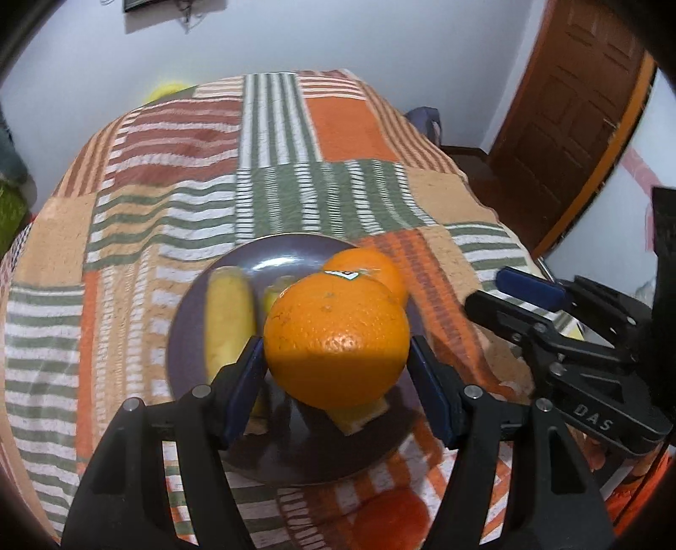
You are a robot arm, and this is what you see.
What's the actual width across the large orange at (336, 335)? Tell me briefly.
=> Somewhere near 6.0 centimetres.
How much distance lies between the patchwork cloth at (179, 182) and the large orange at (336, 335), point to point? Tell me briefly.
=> Looks like 27.5 centimetres.
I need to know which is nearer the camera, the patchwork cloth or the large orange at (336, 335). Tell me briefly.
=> It looks like the large orange is nearer.
